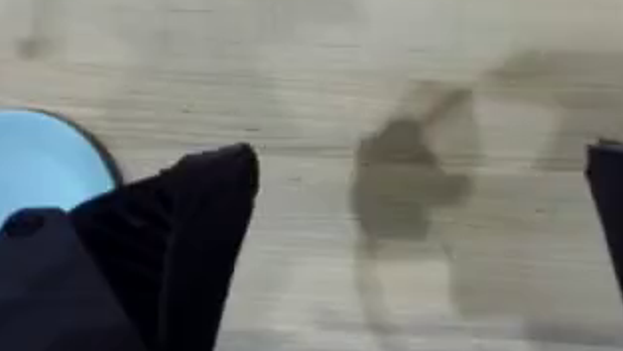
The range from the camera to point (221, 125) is 39.7 centimetres.
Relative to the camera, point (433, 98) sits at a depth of 37.1 centimetres.
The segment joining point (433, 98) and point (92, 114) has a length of 18.4 centimetres.
